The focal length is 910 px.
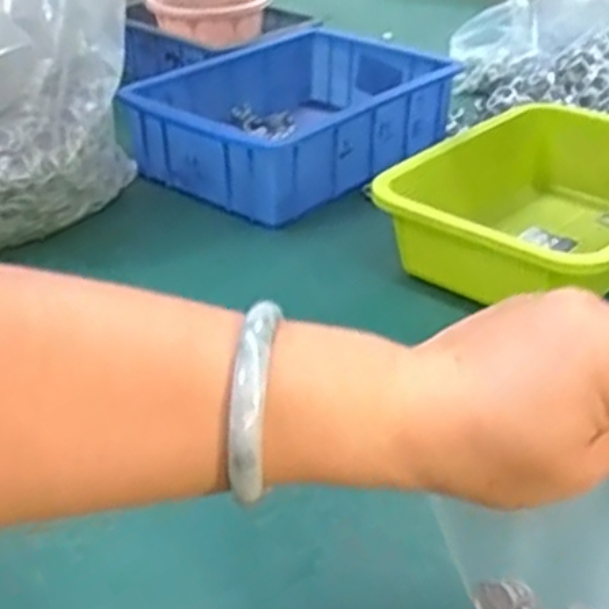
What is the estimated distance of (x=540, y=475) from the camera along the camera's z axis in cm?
27.7

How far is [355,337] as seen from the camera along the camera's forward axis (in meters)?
0.30

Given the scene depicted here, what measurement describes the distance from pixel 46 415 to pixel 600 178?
0.69m

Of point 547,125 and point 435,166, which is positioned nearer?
point 435,166

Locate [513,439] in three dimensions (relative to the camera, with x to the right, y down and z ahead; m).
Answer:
(0.063, 0.041, 0.273)

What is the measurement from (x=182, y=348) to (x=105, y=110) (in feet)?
1.54

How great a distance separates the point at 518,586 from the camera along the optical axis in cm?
34.0

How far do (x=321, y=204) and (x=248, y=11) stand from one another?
1.197ft

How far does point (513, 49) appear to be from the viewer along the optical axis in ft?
3.55

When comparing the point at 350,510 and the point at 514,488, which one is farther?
the point at 350,510

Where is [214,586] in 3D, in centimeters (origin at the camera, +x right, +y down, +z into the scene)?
(-4.5, 14.1, 44.6)

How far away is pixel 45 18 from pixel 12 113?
73mm

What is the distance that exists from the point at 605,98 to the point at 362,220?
298 mm

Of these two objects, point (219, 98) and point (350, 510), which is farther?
point (219, 98)

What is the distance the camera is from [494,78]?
41.45 inches

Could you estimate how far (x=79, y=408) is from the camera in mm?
259

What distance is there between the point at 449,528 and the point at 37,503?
0.16 m

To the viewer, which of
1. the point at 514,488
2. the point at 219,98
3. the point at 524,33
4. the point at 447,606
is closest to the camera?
the point at 514,488

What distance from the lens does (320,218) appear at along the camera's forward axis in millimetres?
786

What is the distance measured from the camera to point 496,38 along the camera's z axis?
1104 mm

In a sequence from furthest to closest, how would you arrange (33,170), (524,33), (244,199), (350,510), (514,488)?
(524,33), (244,199), (33,170), (350,510), (514,488)

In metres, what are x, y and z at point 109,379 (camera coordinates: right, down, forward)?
(-0.057, 0.022, 0.263)

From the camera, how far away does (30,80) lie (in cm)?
66.2
